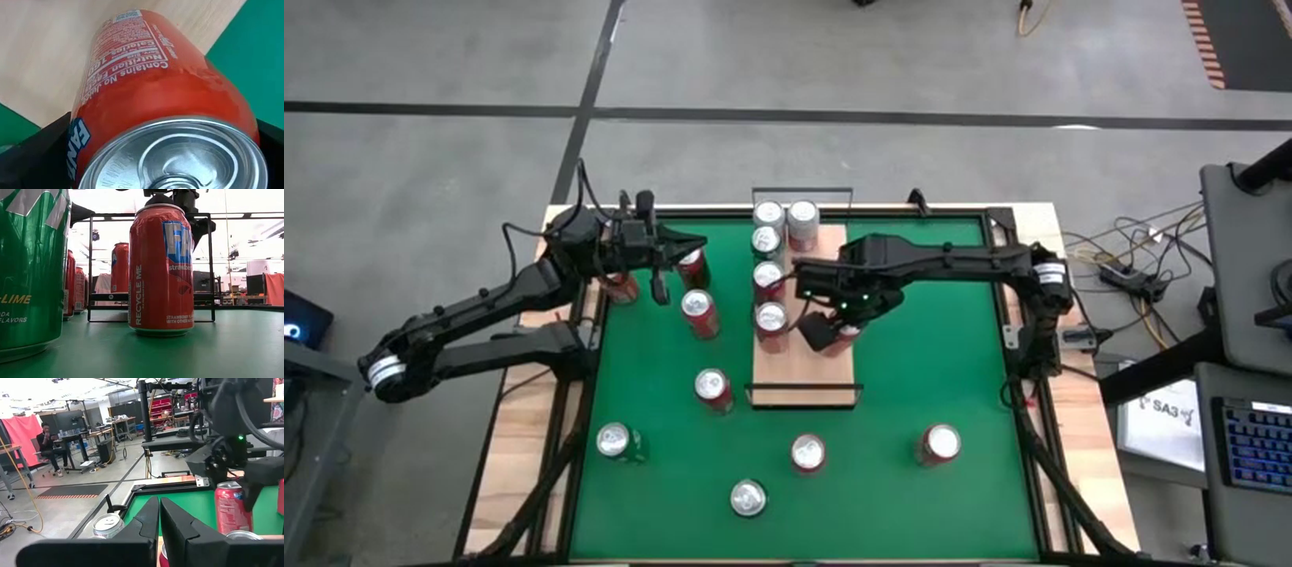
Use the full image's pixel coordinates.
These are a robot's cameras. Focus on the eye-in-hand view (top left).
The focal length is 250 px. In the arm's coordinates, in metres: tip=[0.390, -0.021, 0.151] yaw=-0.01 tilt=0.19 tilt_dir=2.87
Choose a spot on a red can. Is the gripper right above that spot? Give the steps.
Red can: pixel (158, 92)
Spot straight below the gripper: (162, 125)
Gap right in the picture ~ 0.001 m
Gap up in the picture ~ 0.028 m
Picture right, in the arm's axes = (cos(yaw), sin(yaw)) = (cos(-0.01), sin(-0.01)) = (1.000, -0.010)
Picture up, in the arm's axes = (-sin(yaw), cos(yaw)) = (0.010, 1.000)
Move = gap right * picture right + gap up * picture up = 0.001 * (1.000, -0.010) + 0.028 * (0.010, 1.000) = (0.001, 0.028) m
Target = tip + move = (0.390, -0.021) + (0.001, 0.028) = (0.391, 0.007) m
Length of the move = sqrt(0.001**2 + 0.028**2) = 0.028 m
Lined up (within 0.02 m)? 0.028 >= 0.02, so no
